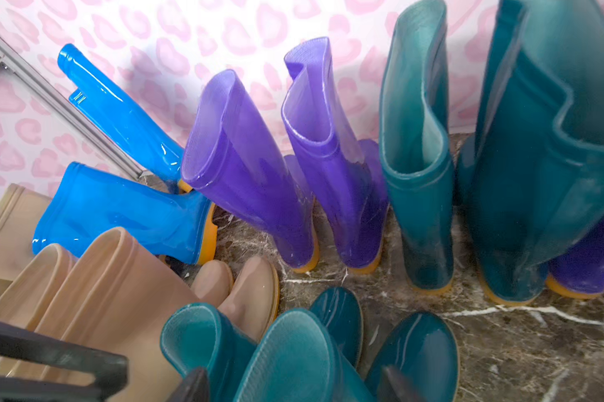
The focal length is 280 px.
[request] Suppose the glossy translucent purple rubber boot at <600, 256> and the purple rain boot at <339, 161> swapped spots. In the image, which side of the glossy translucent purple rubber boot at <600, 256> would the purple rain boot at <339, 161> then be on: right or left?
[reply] Right.
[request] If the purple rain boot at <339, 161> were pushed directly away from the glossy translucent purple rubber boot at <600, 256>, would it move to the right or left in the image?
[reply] Left.
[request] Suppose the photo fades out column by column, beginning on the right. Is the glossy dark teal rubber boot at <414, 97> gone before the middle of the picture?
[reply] Yes.
